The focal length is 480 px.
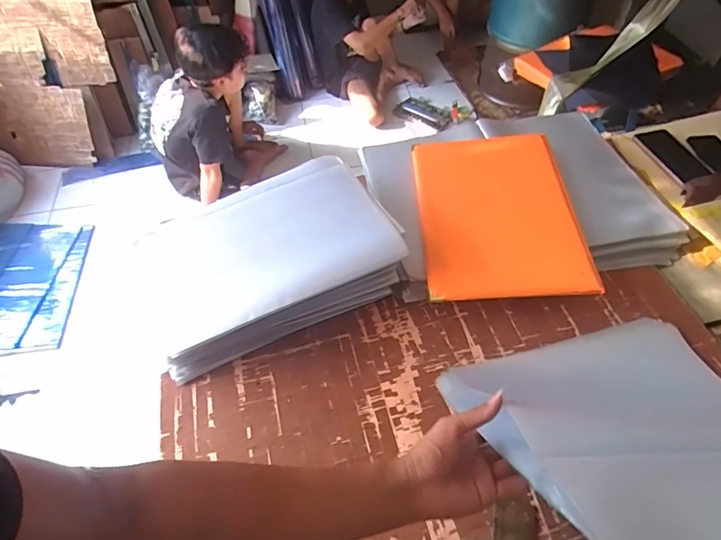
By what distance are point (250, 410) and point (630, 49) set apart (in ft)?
6.692

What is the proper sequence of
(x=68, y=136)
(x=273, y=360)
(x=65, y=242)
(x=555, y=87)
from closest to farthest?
(x=273, y=360) < (x=555, y=87) < (x=65, y=242) < (x=68, y=136)

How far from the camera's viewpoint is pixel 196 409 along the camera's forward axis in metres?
0.666

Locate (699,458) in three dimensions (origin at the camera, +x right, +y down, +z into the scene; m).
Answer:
(0.317, 0.176, 0.451)

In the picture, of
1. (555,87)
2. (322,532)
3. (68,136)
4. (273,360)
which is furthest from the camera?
(68,136)

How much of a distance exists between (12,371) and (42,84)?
4.248 feet

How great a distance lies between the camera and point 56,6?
6.839 ft

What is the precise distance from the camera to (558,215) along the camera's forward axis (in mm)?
766

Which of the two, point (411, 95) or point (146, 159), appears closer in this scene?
point (146, 159)

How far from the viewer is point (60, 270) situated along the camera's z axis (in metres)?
2.070

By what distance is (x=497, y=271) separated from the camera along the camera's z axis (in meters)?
0.718

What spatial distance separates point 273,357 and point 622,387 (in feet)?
1.484

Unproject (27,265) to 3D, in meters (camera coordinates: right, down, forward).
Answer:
(-1.367, -0.019, 1.983)

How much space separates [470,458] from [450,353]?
20.1cm

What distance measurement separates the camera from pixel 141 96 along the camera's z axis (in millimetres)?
2403

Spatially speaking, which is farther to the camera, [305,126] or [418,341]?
[305,126]

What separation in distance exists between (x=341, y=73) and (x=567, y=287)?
7.491 ft

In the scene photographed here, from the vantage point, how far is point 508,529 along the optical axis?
0.552 meters

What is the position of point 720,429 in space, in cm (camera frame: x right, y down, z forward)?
(37.1, 16.4, 49.6)

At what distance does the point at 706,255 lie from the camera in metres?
0.807

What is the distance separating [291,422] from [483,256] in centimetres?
37.1

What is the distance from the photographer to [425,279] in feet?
2.413

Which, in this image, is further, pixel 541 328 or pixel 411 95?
pixel 411 95
